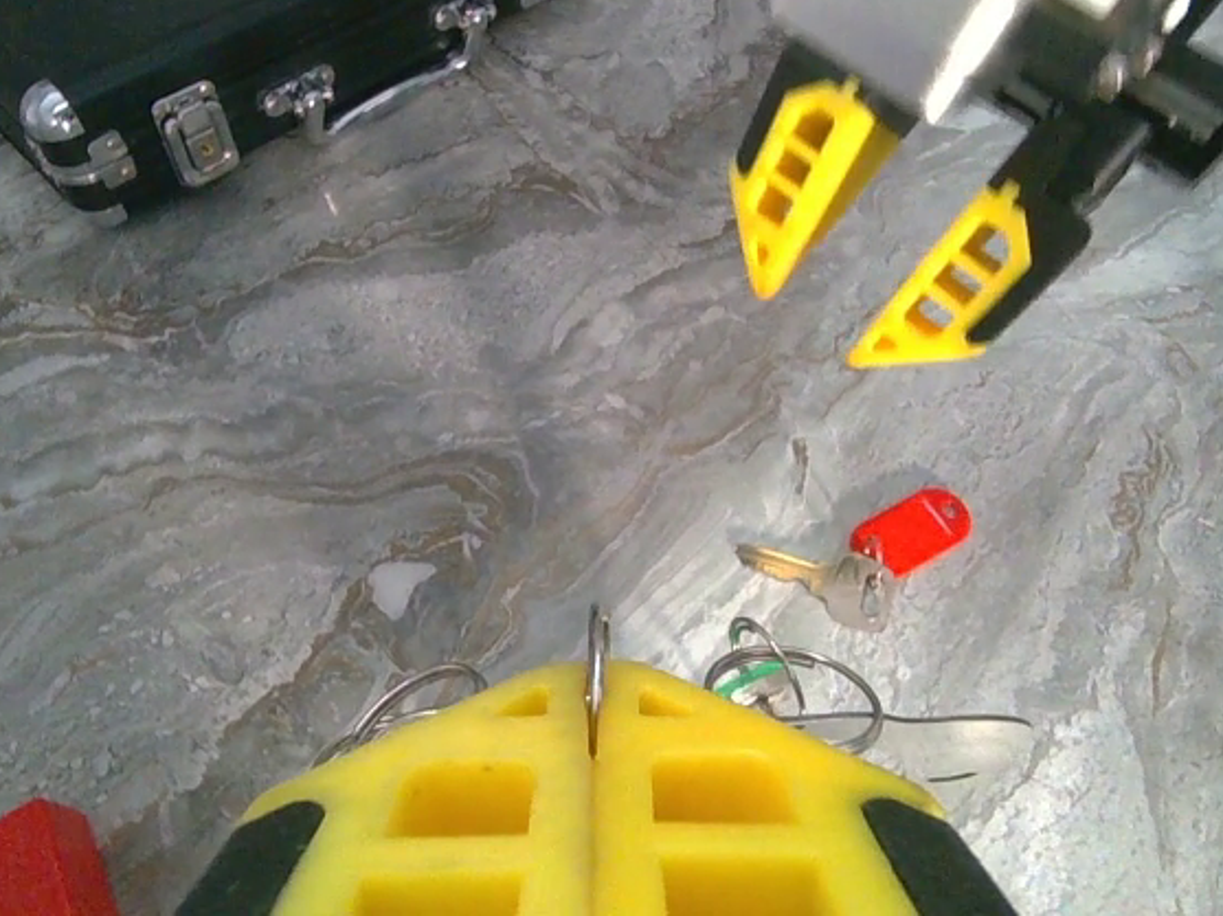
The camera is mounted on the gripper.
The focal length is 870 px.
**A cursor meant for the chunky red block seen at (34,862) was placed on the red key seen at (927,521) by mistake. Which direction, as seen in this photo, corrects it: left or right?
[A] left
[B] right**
[A] left

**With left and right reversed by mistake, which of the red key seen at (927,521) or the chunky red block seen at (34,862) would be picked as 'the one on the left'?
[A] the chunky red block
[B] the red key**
[B] the red key

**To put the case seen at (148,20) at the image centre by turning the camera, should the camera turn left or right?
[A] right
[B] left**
[B] left

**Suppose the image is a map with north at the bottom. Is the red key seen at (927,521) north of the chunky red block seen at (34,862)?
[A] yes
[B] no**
[B] no

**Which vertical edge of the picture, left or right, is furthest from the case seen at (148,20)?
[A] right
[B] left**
[A] right

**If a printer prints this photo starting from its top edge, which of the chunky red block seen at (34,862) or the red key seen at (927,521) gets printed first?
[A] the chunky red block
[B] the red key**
[B] the red key

